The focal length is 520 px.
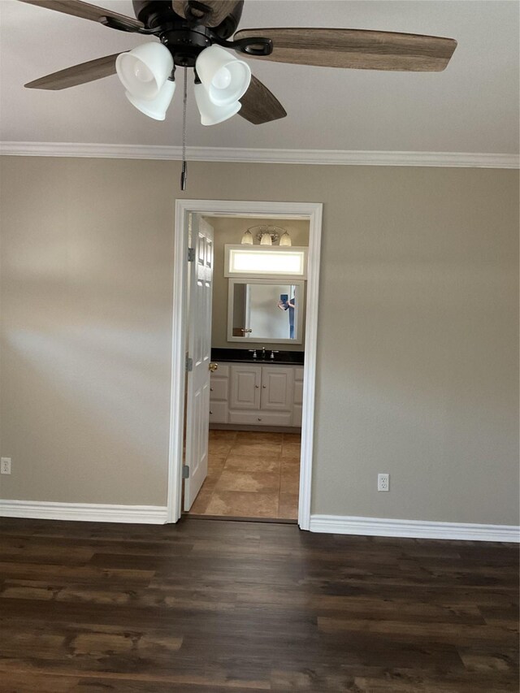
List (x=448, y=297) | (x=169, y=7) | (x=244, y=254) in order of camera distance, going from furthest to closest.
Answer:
(x=244, y=254)
(x=448, y=297)
(x=169, y=7)

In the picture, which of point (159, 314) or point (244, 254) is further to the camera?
point (244, 254)

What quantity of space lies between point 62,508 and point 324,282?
92.5 inches

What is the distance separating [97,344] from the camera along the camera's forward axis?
3498mm

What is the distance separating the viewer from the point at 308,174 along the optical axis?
3.38 m

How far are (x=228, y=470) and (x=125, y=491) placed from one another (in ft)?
4.51

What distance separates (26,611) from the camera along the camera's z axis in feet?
8.22

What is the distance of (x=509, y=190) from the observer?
131 inches

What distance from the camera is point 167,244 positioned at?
344 centimetres

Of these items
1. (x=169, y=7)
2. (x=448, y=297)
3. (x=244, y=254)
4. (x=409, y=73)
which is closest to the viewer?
(x=169, y=7)

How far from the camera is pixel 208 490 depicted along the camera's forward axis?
13.8ft

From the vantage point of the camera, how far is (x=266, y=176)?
11.2ft

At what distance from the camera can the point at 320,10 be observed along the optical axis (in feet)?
5.61

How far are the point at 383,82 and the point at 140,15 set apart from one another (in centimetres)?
125

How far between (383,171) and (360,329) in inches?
40.7

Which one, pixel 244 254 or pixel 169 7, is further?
pixel 244 254

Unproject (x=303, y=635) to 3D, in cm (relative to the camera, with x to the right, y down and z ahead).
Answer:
(20, 133, 239)

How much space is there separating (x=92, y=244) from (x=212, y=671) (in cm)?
258

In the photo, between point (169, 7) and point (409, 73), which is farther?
point (409, 73)

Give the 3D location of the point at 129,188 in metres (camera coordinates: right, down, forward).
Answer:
(-0.86, -1.04, 3.42)

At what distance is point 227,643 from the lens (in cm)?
232

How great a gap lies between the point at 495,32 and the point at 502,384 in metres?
2.23

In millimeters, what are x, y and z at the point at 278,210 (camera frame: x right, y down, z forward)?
(120, -896, 3410)
